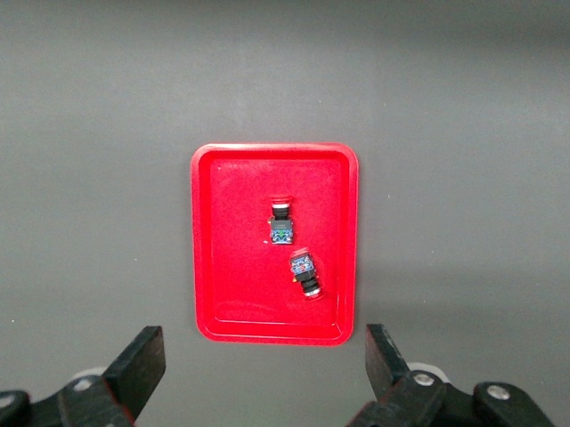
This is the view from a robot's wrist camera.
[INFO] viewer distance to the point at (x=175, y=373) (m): 0.64
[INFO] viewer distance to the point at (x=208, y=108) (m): 0.56
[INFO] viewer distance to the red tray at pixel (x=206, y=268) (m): 0.59
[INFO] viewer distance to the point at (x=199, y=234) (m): 0.57
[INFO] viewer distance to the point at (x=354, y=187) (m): 0.54
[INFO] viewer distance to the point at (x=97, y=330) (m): 0.64
